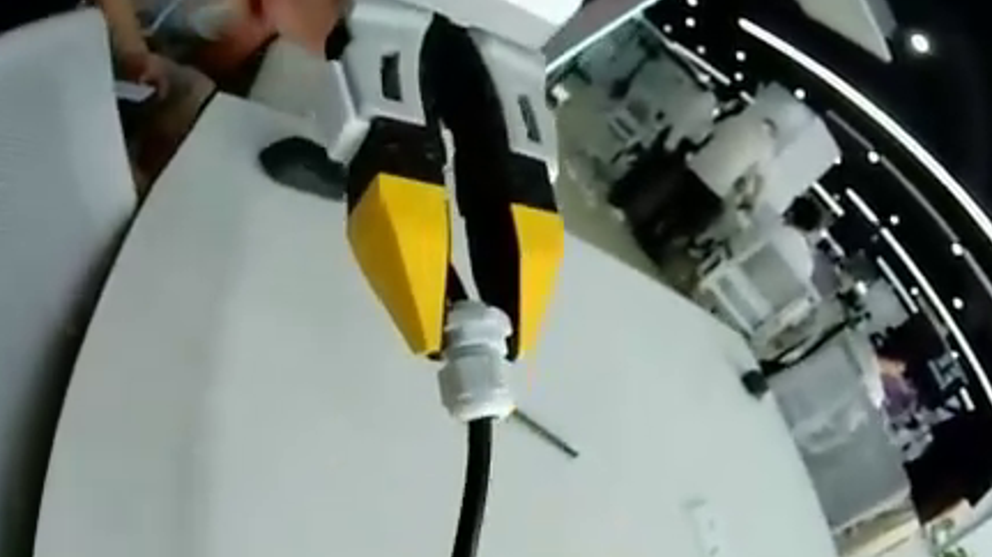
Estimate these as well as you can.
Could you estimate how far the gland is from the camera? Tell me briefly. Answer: The gland sits about 12.3 cm away.
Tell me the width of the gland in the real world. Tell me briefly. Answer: I'd estimate 1.8 cm.
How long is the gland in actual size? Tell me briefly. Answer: Approximately 3.1 cm.
